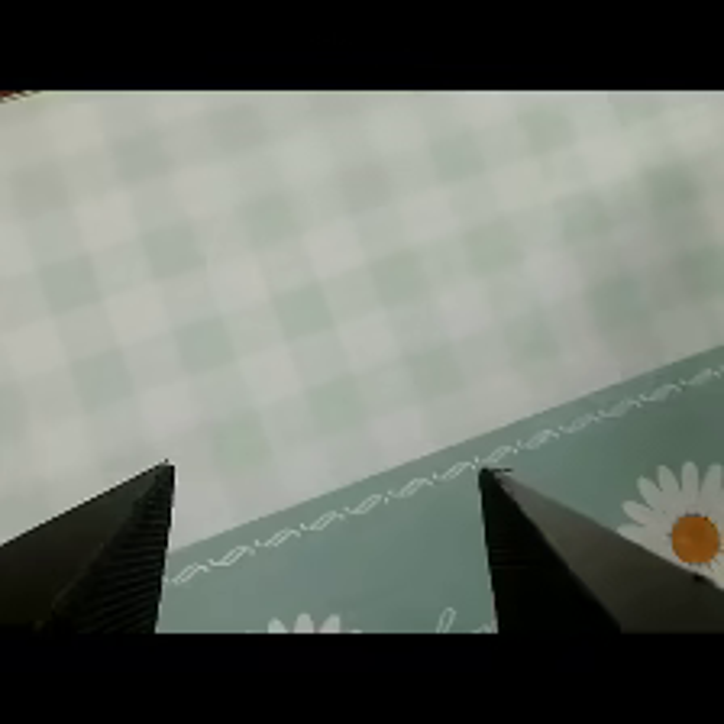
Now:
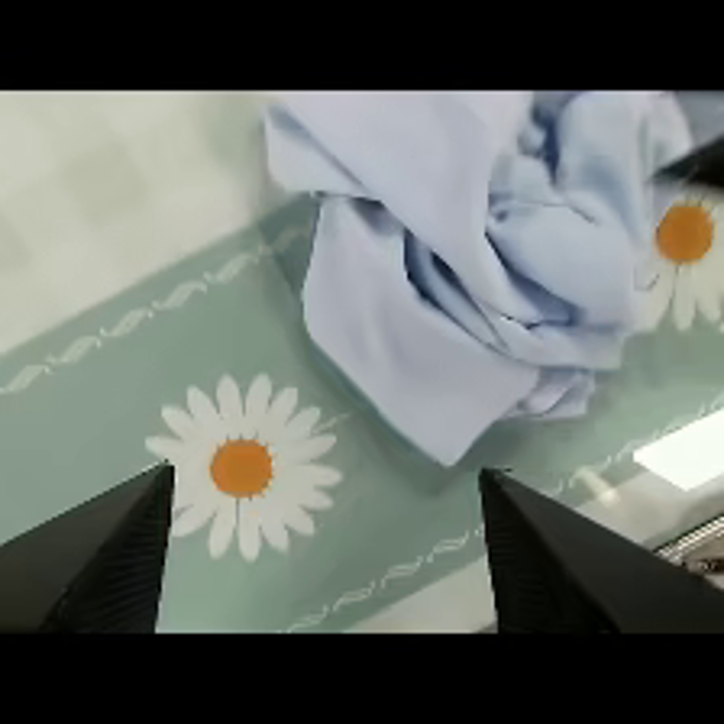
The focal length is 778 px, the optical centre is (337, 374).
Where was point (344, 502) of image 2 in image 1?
out of view
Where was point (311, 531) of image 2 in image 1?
out of view
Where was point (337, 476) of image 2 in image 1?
out of view
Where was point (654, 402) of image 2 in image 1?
out of view
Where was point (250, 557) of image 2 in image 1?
out of view
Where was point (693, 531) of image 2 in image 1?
out of view
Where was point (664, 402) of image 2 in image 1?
out of view
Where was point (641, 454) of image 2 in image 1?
out of view
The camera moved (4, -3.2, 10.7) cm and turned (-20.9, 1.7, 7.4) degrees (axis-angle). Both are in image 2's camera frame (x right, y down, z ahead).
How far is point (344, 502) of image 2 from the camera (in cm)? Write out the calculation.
In image 1: out of view, so can't triangulate
Depth ~ 48.6 cm
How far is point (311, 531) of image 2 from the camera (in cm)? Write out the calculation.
In image 1: out of view, so can't triangulate
Depth ~ 48.6 cm
